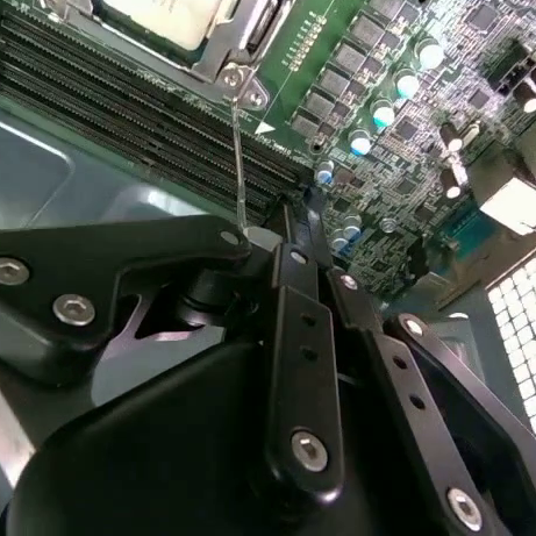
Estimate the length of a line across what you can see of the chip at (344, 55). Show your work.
Actual size ≈ 1.0 cm
Edges: (336, 51), (360, 65)
Apparent size = √((360 − 336)² + (65 − 51)²) = 28 px
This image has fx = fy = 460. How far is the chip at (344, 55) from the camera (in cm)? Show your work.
Distance from the camera = focal length × actual size ÷ apparent size = 460 × 1.0 ÷ 28 = 16.4 cm
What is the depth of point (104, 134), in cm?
20.5
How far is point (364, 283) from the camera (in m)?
0.247
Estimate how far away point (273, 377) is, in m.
0.075
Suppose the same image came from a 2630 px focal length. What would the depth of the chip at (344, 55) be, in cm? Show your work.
Distance from the camera = focal length × actual size ÷ apparent size = 2630 × 1.0 ÷ 28 = 93.9 cm
